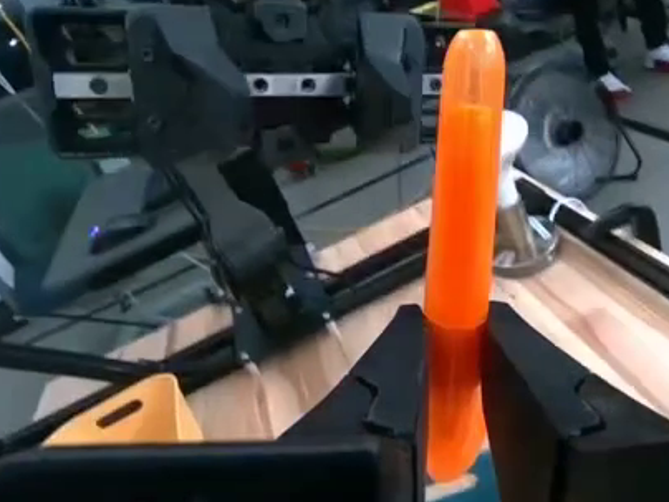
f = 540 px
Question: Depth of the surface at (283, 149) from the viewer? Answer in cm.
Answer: That's 25.6 cm.

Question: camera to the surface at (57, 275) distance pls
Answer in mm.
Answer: 1049 mm.

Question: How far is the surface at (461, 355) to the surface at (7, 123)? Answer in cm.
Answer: Around 272.7 cm.

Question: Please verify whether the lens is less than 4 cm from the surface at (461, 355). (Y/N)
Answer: N

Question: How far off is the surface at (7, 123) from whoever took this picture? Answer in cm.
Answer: Roughly 238.9 cm.

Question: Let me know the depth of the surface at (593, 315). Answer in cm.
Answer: I'd say 50.9 cm.

